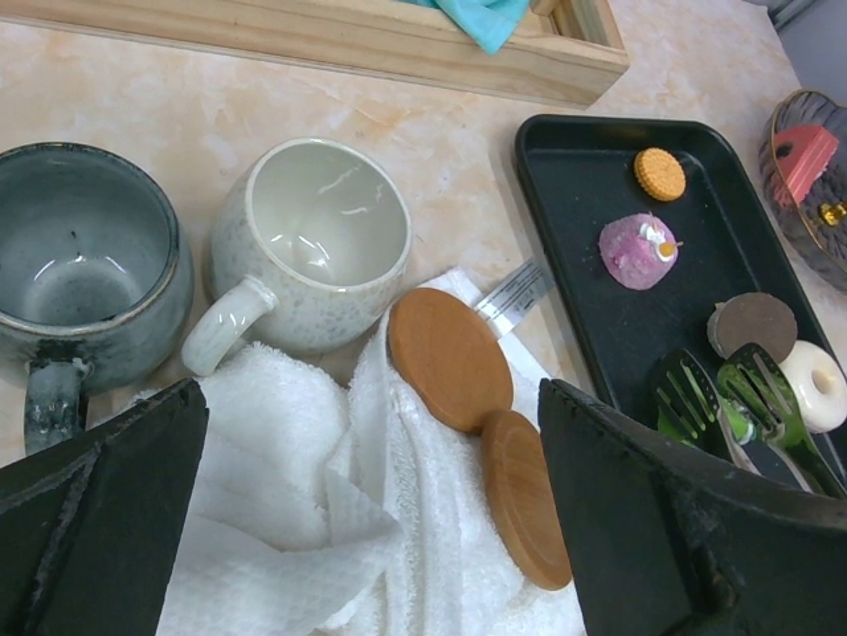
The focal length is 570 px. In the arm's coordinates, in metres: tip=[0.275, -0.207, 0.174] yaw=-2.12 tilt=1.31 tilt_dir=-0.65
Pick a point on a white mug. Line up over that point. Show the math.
White mug: at (310, 245)
Spot straight below the gripper: (287, 459)
Gap right in the image ~ 0.015 m
Gap up in the image ~ 0.129 m
Image right, in the arm's axes = (cos(yaw), sin(yaw)) = (cos(-2.12), sin(-2.12)) = (-0.522, -0.853)
Image up, in the arm's axes = (-sin(yaw), cos(yaw)) = (0.853, -0.522)
Move = gap right * image right + gap up * image up = 0.015 * (-0.522, -0.853) + 0.129 * (0.853, -0.522) = (0.102, -0.080) m
New position = tip + move = (0.275, -0.207) + (0.102, -0.080) = (0.377, -0.287) m
Length of the move = sqrt(0.102**2 + (-0.080)**2) = 0.130 m
Lined up before moving (within 0.02 m)? 0.130 >= 0.02, so no
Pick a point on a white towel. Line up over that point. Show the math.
White towel: at (291, 530)
Spot straight below the gripper: (287, 459)
Gap right in the image ~ 0.001 m
Gap up in the image ~ -0.029 m
Image right, in the arm's axes = (cos(yaw), sin(yaw)) = (cos(-2.12), sin(-2.12)) = (-0.522, -0.853)
Image up, in the arm's axes = (-sin(yaw), cos(yaw)) = (0.853, -0.522)
Move = gap right * image right + gap up * image up = 0.001 * (-0.522, -0.853) + (-0.029) * (0.853, -0.522) = (-0.025, 0.014) m
New position = tip + move = (0.275, -0.207) + (-0.025, 0.014) = (0.250, -0.193) m
Length of the move = sqrt((-0.025)**2 + 0.014**2) = 0.029 m
Lined up before moving (within 0.02 m)? 0.029 >= 0.02, so no
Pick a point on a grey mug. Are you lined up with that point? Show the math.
Grey mug: at (58, 273)
Spot straight below the gripper: (287, 459)
Gap right in the image ~ -0.109 m
Gap up in the image ~ 0.090 m
Image right, in the arm's axes = (cos(yaw), sin(yaw)) = (cos(-2.12), sin(-2.12)) = (-0.522, -0.853)
Image up, in the arm's axes = (-sin(yaw), cos(yaw)) = (0.853, -0.522)
Move = gap right * image right + gap up * image up = -0.109 * (-0.522, -0.853) + 0.090 * (0.853, -0.522) = (0.134, 0.046) m
New position = tip + move = (0.275, -0.207) + (0.134, 0.046) = (0.409, -0.161) m
Length of the move = sqrt(0.134**2 + 0.046**2) = 0.142 m
Lined up (within 0.02 m)? 0.142 >= 0.02, so no
